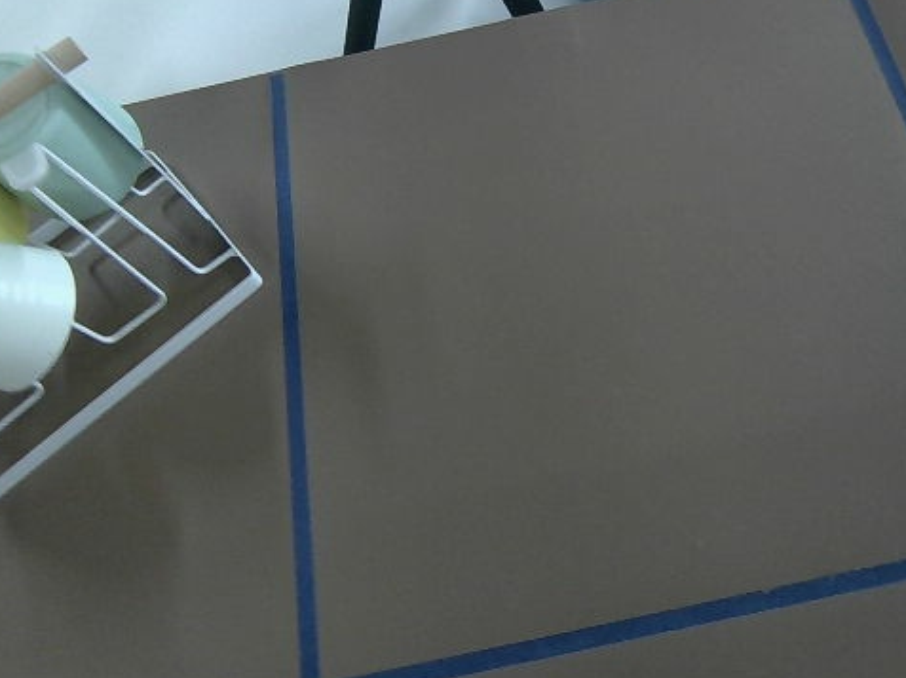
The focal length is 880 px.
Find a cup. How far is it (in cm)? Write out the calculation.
Position in the image: (6, 293)
Endpoints: (8, 244), (8, 390)
Apparent size = 390 − 244 = 146 px
Actual size ≈ 7.3 cm
Distance from the camera = focal length × actual size ÷ apparent size = 880 × 7.3 ÷ 146 = 44.0 cm
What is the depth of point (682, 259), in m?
0.53
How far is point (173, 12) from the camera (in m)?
0.78
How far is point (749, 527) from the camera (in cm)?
46.0
